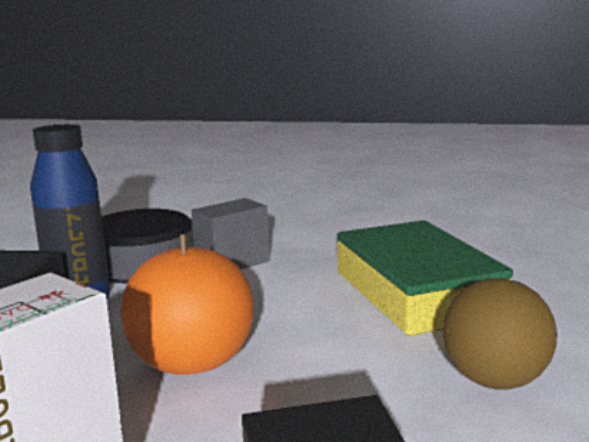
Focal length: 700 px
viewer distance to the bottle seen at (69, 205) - 453 mm
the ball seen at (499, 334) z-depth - 331 mm
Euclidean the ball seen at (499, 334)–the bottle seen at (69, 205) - 279 mm
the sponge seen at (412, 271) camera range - 433 mm
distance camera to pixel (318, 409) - 254 mm
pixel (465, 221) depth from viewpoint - 633 mm
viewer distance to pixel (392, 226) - 519 mm
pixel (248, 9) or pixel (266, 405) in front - Pixel (266, 405)
